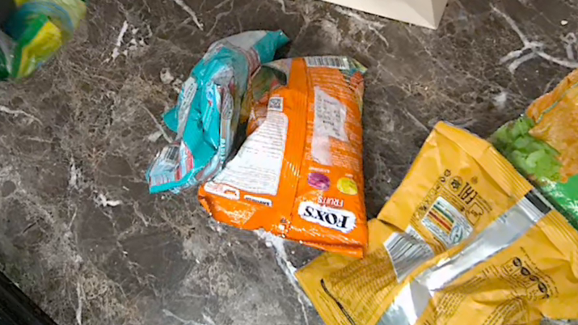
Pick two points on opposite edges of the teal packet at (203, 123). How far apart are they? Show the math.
Physical size ~ 14.2 cm
Edges: (170, 191), (250, 30)
Size in pixels = sqrt((250 - 170)**2 + (191 - 30)**2) = 180 px
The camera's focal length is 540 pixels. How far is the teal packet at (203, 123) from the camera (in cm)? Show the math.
Depth = focal length * physical size / size in pixels = 540 * 14.2 / 180 = 42.6 cm
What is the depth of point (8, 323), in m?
0.500
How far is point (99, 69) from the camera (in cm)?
55.8
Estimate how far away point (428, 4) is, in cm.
41.9
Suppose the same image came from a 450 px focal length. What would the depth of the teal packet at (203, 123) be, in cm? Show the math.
Depth = focal length * physical size / size in pixels = 450 * 14.2 / 180 = 35.5 cm
